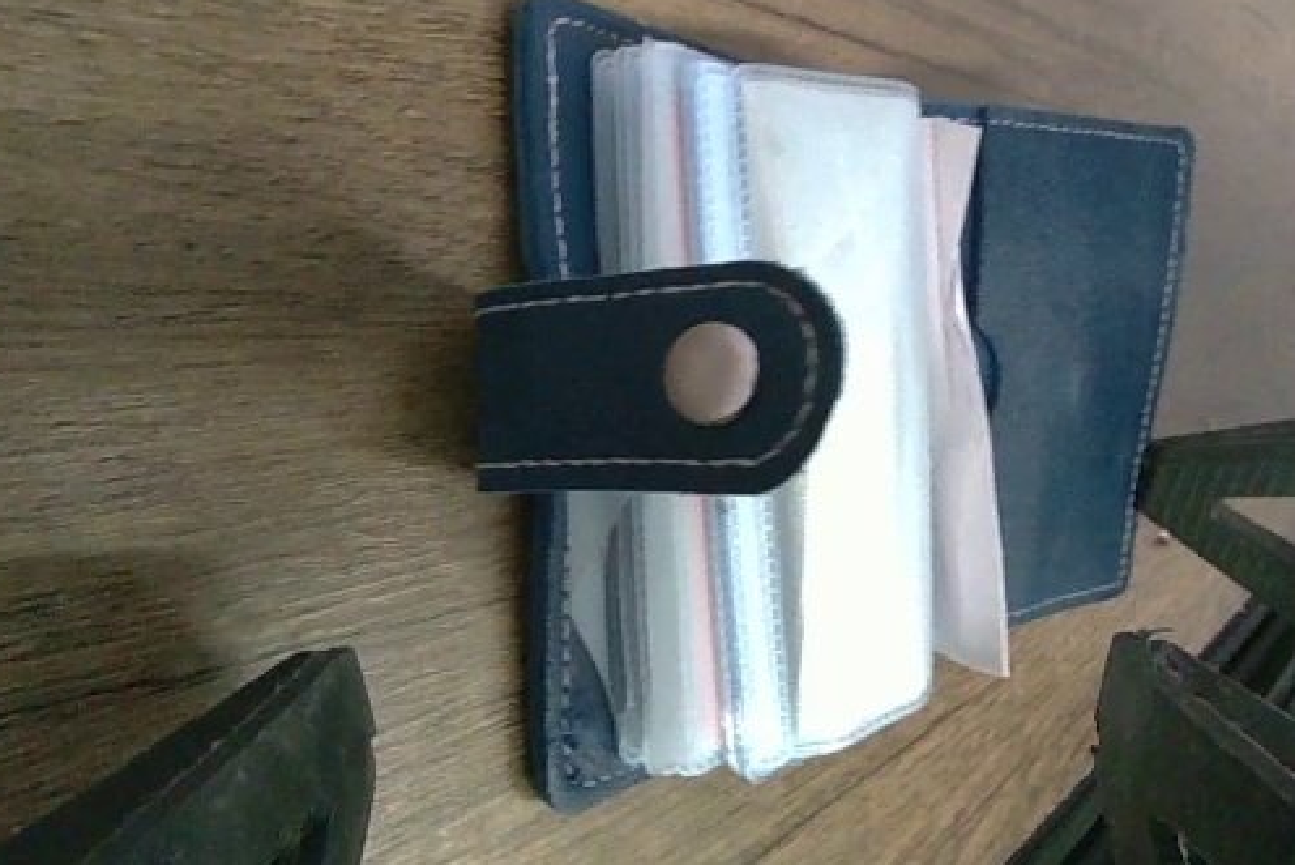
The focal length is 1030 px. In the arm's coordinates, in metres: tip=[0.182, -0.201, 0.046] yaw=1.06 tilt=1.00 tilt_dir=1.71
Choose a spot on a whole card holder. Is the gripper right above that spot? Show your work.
Whole card holder: pixel (1074, 233)
Spot straight below the gripper: (466, 655)
Error right in the picture ≈ 0.123 m
Error up in the picture ≈ 0.065 m
Picture right, in the arm's axes = (cos(yaw), sin(yaw)) = (cos(1.06), sin(1.06)) = (0.489, 0.872)
Picture up, in the arm's axes = (-sin(yaw), cos(yaw)) = (-0.872, 0.489)
Move = error right × picture right + error up × picture up = 0.123 × (0.489, 0.872) + 0.065 × (-0.872, 0.489) = (0.003, 0.139) m
New position = tip + move = (0.182, -0.201) + (0.003, 0.139) = (0.185, -0.062) m
Distance to move = √(0.003² + 0.139²) = 0.139 m
Lined up (within 0.02 m)? 0.139 ≥ 0.02, so no
